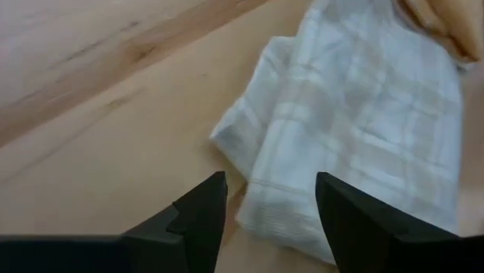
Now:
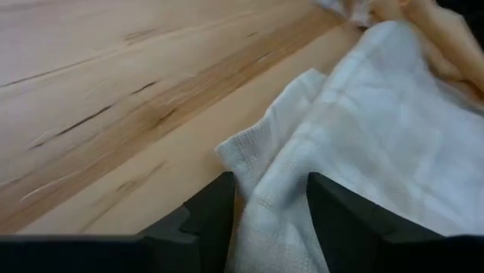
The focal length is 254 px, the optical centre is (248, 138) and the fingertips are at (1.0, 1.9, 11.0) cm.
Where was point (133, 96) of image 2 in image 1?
[123, 32]
